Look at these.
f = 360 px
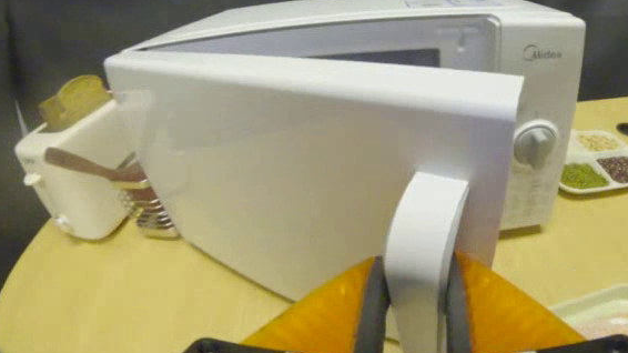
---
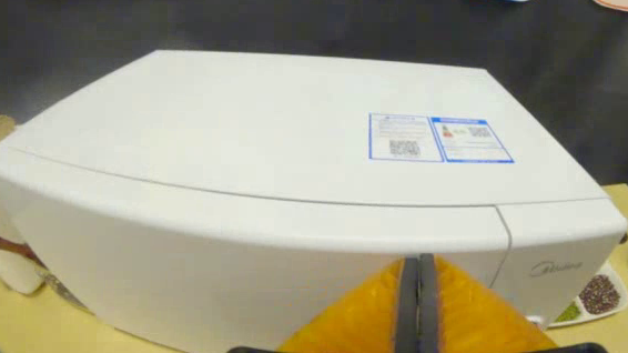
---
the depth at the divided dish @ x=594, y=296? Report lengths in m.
0.351
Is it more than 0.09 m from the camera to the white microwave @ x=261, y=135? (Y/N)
Y
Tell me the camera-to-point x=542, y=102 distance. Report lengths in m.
0.564
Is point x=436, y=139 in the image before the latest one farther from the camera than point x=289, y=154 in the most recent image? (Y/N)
N
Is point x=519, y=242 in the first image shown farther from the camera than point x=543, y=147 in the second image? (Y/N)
Y
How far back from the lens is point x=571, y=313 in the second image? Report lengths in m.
0.341
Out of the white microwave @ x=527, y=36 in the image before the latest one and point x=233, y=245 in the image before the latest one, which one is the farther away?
point x=233, y=245 in the image before the latest one
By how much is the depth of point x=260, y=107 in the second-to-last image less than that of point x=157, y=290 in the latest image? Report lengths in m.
0.044
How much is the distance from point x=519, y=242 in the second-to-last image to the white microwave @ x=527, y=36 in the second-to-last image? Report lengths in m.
0.275
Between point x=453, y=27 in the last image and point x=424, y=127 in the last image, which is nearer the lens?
point x=424, y=127 in the last image
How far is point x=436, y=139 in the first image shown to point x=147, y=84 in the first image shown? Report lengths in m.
0.209
